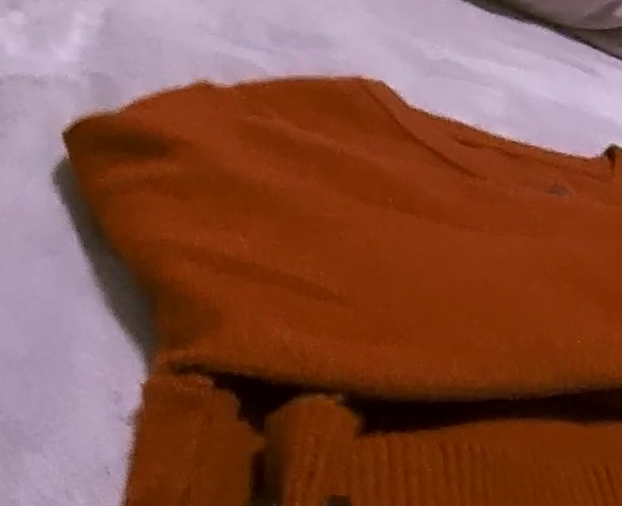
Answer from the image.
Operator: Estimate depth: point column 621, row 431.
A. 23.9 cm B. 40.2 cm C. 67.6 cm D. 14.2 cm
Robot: A
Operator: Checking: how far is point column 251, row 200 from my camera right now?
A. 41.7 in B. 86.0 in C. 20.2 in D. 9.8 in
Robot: D
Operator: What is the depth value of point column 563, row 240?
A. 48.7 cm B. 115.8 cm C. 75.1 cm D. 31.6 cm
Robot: D
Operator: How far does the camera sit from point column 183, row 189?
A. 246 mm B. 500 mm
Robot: A
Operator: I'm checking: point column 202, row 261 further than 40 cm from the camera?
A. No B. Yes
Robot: A
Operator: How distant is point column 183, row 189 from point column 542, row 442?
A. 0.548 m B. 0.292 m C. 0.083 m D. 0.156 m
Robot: D
